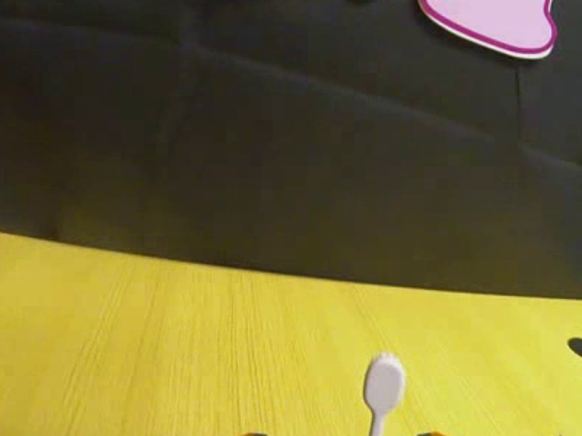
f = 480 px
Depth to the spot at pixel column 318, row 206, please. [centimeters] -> about 43.5 cm
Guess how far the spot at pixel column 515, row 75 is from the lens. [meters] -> about 0.377 m
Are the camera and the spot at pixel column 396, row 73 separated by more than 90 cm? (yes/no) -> no
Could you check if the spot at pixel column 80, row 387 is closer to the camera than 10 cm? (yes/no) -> no
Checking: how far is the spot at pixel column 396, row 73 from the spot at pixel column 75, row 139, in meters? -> about 0.282 m
